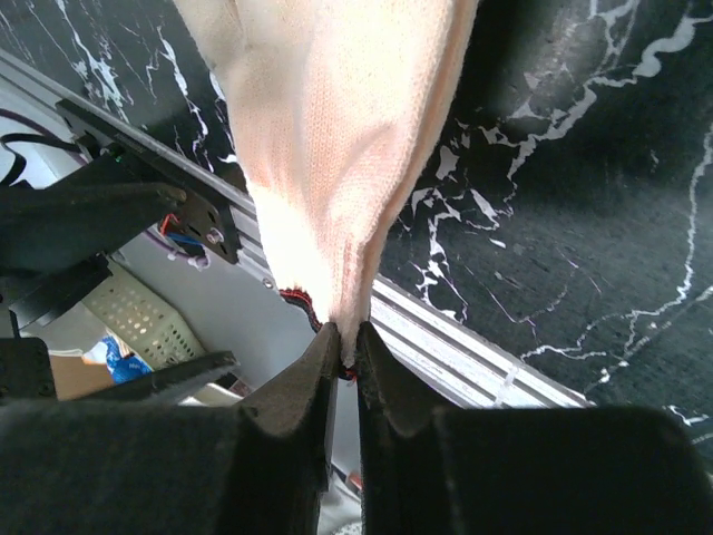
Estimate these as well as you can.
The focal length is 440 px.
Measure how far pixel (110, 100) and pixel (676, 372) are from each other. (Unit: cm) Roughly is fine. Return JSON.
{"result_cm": 36}
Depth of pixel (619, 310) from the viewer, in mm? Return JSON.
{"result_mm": 147}
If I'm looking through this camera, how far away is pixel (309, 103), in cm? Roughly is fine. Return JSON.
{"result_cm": 13}
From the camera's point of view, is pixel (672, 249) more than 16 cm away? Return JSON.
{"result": false}
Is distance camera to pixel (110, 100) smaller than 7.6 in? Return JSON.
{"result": false}
